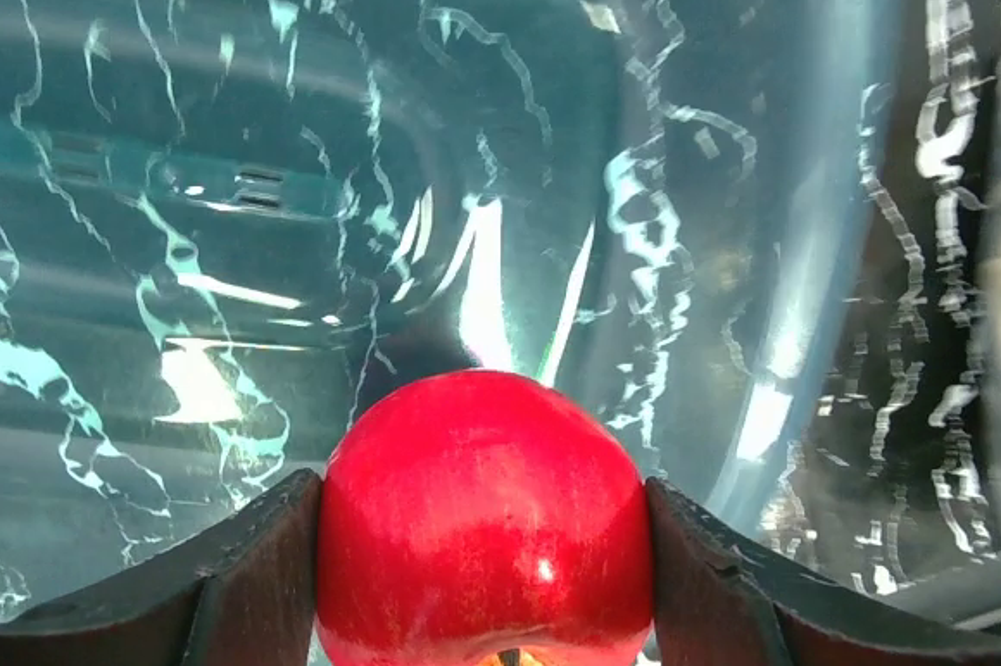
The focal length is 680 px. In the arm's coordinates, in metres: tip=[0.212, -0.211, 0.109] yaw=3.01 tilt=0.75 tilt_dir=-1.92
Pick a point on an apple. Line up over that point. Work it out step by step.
Apple: at (484, 521)
Where the gripper would land: (491, 493)
Error right in the image ≈ -0.006 m
Error up in the image ≈ 0.003 m
Image right, in the arm's axes = (cos(yaw), sin(yaw)) = (cos(3.01), sin(3.01)) = (-0.991, 0.131)
Image up, in the arm's axes = (-sin(yaw), cos(yaw)) = (-0.131, -0.991)
Move = error right × image right + error up × image up = -0.006 × (-0.991, 0.131) + 0.003 × (-0.131, -0.991) = (0.006, -0.004) m
Goal = tip + move = (0.212, -0.211) + (0.006, -0.004) = (0.218, -0.215) m
Distance to move = √(0.006² + (-0.004)²) = 0.007 m
Lined up to begin with (within 0.02 m)? 0.007 < 0.02, so yes
